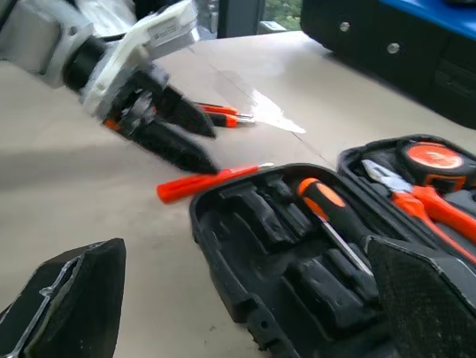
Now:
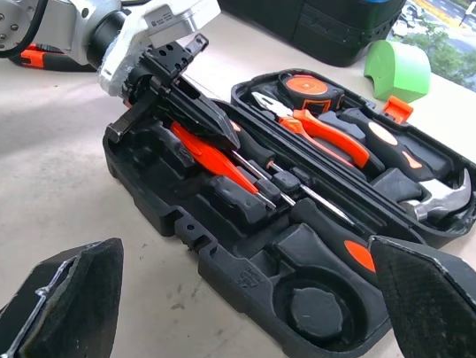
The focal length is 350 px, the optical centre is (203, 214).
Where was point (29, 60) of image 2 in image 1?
hidden
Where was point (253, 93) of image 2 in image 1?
[364, 161]
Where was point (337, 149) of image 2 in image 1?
[468, 241]
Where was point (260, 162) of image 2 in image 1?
[362, 248]
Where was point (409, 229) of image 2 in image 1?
out of view
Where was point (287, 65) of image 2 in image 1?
[412, 126]
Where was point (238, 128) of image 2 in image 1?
[342, 203]
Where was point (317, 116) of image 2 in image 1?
[444, 196]
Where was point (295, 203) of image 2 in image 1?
hidden
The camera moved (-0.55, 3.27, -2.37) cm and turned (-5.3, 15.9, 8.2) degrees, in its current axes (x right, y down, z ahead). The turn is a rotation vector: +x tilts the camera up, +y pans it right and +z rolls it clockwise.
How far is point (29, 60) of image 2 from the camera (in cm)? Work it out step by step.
In image 1: hidden, so can't triangulate
Depth by eye ≈ 37.2 cm
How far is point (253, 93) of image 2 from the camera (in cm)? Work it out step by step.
In image 1: (364, 161)
Lens distortion: small
Corrected for the turn = (364, 161) rotated by (5.3, -15.9, -8.2) degrees = (249, 118)
Parallax in y = 118 - 93 = 25 px
Pixels from centre = 118 - 214 = -96 px
Depth = (focal length · move down - pixels from centre · move ahead) / parallax = (350 · 3.27 - (-96) · (-2.37)) / 25 = (1144.5 - 227.52) / 25 = 916.98 / 25 = 36.7 cm
